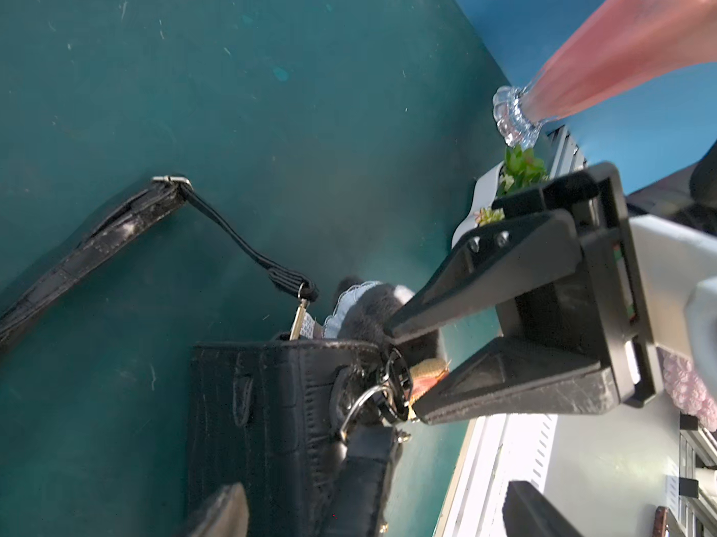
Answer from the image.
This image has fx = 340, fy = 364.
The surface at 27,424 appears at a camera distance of 0.18 m.
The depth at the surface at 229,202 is 0.25 m.
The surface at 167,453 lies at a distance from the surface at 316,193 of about 0.20 m.
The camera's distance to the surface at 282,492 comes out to 0.13 m.
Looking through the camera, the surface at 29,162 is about 0.20 m away.
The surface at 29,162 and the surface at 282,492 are 0.21 m apart.
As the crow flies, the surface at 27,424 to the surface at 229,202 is 0.16 m.
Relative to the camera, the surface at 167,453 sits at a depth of 0.20 m.
